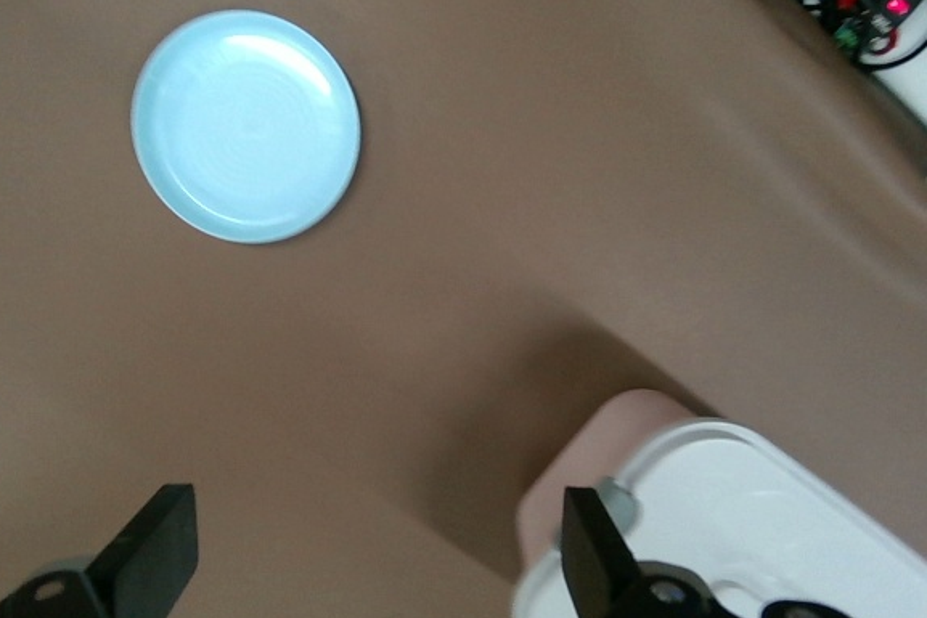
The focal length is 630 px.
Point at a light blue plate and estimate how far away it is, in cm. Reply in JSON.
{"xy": [243, 111], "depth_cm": 52.7}
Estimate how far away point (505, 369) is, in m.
0.58
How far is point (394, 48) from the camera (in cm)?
52.4
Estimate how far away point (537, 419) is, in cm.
59.2
